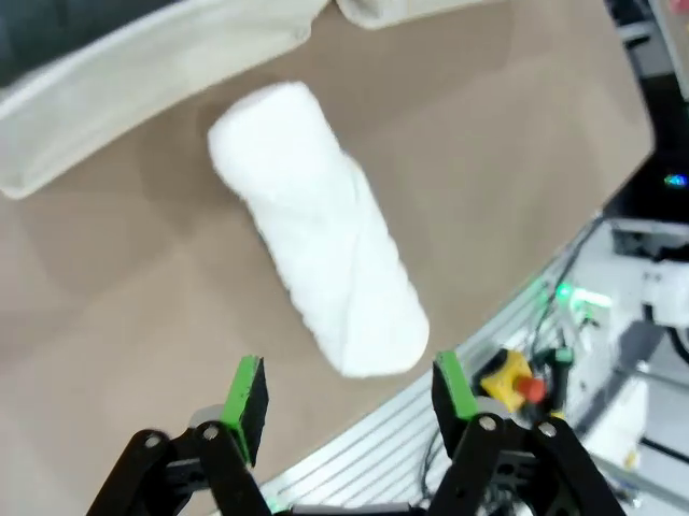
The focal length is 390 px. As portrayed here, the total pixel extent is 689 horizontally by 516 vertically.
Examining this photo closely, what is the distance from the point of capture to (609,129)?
48.6 centimetres

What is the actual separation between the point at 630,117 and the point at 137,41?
0.723 meters

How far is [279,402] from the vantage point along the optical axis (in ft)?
1.037

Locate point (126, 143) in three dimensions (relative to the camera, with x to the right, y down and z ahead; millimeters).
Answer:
(-160, -89, 249)

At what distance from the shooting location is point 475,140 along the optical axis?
0.371 metres

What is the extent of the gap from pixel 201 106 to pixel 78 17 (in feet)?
0.395

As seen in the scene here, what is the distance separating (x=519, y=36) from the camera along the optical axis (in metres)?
0.389

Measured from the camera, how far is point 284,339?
1.027 feet

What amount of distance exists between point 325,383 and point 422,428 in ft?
1.054

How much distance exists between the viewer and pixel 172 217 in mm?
269

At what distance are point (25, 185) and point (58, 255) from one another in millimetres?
59

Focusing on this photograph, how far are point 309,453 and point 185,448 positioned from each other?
0.878ft

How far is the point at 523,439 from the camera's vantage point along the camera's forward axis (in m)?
0.095

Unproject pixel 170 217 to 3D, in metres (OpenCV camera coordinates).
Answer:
(-0.127, -0.034, 0.268)

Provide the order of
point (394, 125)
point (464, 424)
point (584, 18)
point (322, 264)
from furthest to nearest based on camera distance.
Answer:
point (584, 18) → point (394, 125) → point (322, 264) → point (464, 424)

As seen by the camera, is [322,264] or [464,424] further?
[322,264]

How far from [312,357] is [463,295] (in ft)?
0.542

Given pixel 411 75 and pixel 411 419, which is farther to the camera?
pixel 411 419

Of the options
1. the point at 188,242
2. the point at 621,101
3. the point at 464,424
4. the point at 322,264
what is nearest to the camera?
the point at 464,424

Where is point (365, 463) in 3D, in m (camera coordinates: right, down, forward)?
(0.034, 0.301, 0.537)

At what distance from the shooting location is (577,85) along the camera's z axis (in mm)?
445

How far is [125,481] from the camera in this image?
8.0 centimetres

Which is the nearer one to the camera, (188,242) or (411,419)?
(188,242)
